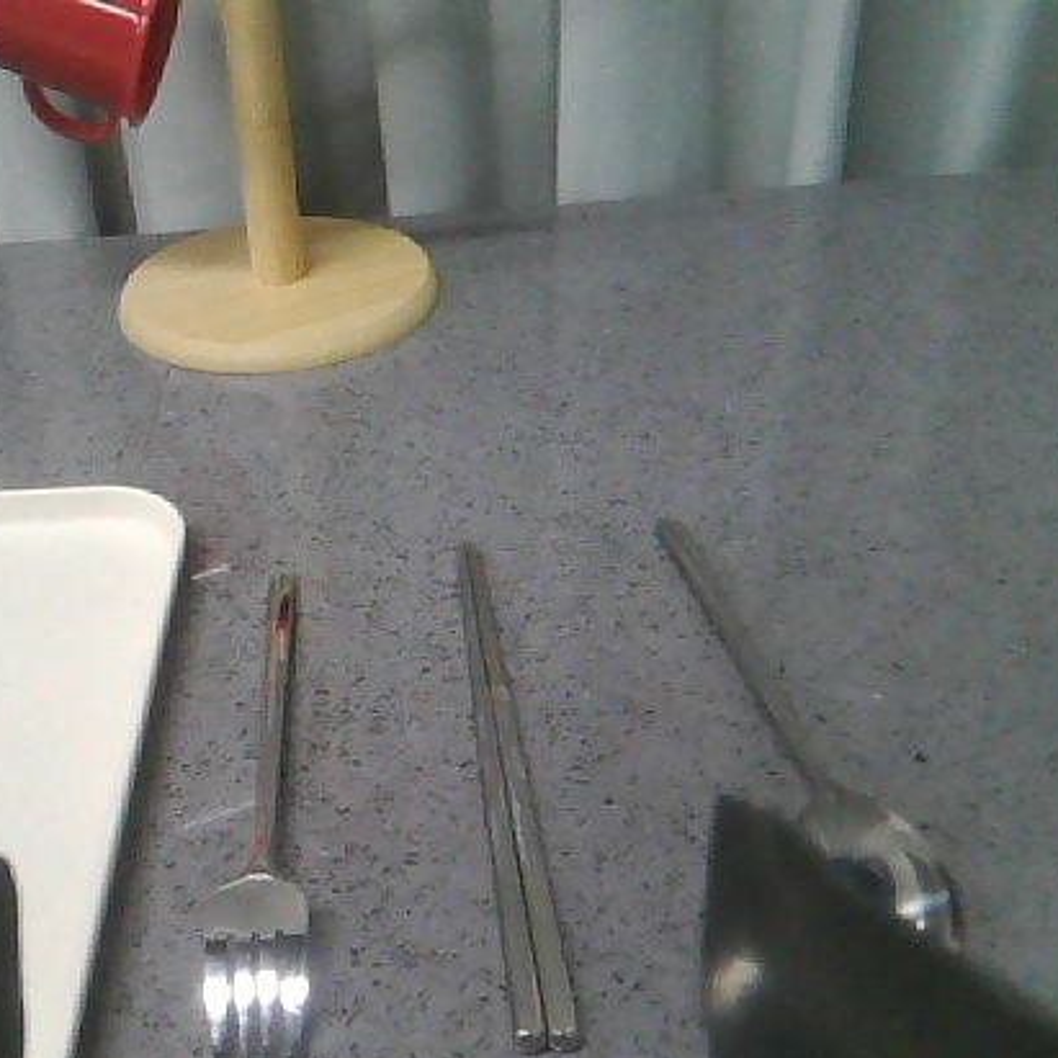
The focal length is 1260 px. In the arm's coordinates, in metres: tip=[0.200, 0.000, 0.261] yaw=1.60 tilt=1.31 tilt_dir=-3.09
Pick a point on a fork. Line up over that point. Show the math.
Fork: pixel (253, 920)
Where the gripper would land: below the picture
Error right in the picture ≈ -0.042 m
Error up in the picture ≈ 0.121 m
Picture right, in the arm's axes = (cos(yaw), sin(yaw)) = (cos(1.60), sin(1.60)) = (-0.029, 1.000)
Picture up, in the arm's axes = (-sin(yaw), cos(yaw)) = (-1.000, -0.029)
Move = error right × picture right + error up × picture up = -0.042 × (-0.029, 1.000) + 0.121 × (-1.000, -0.029) = (-0.120, -0.046) m
Goal = tip + move = (0.200, 0.000) + (-0.120, -0.046) = (0.080, -0.046) m
Distance to move = √((-0.120)² + (-0.046)²) = 0.129 m
Lined up to begin with (within 0.02 m)? 0.129 ≥ 0.02, so no
